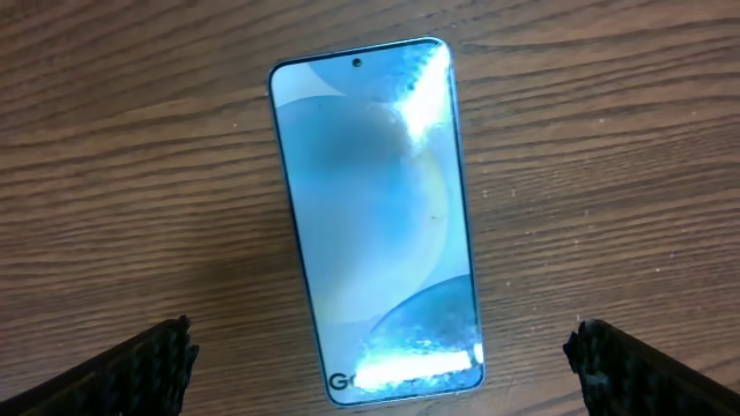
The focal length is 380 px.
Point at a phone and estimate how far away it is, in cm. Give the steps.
Position in the image: (372, 220)
Opposite edges: (296, 237), (466, 211)
Apparent size = sqrt((466 - 296)^2 + (237 - 211)^2) = 172 px
True size ≈ 7.5 cm
Distance = focal length * true size / apparent size = 380 * 7.5 / 172 = 16.6 cm
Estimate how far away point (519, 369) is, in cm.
18.3
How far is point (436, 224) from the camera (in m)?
0.163
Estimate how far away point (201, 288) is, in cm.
17.5
